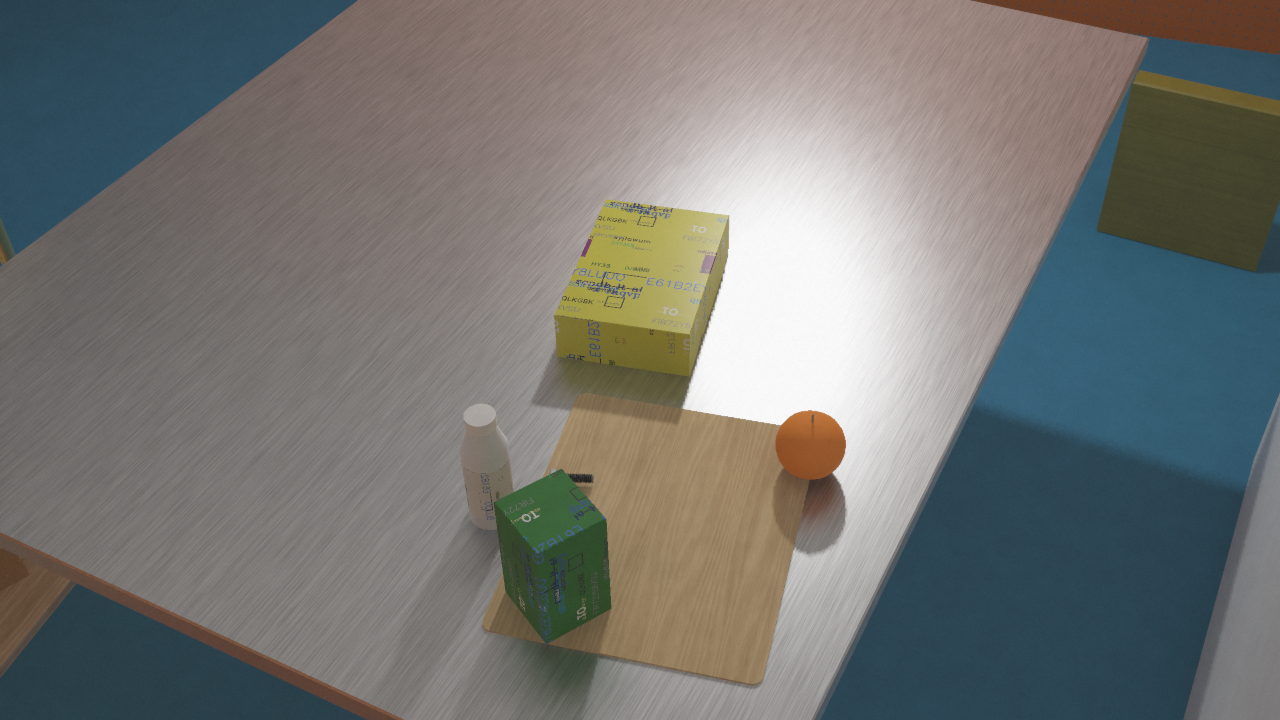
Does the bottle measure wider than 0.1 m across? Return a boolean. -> False
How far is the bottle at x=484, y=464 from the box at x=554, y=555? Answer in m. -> The vector from the bottle at x=484, y=464 to the box at x=554, y=555 has a length of 0.15 m.
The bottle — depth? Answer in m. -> The camera sees the bottle at a depth of 1.31 m.
